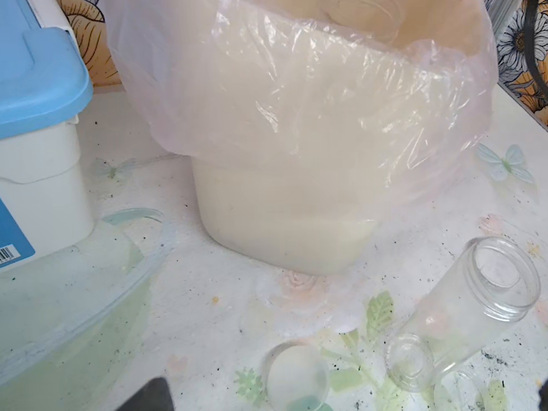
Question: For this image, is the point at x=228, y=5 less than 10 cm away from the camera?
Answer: no

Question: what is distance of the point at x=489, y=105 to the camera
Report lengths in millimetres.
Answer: 203 mm, roughly.

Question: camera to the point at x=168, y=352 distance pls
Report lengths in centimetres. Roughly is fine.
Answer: 36 cm, roughly.

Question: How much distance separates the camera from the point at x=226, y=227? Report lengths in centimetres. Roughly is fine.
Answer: That's 38 cm.

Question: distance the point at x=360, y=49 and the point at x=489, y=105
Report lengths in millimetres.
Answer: Straight line: 88 mm.

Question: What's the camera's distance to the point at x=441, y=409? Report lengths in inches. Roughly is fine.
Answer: Maybe 13 in.

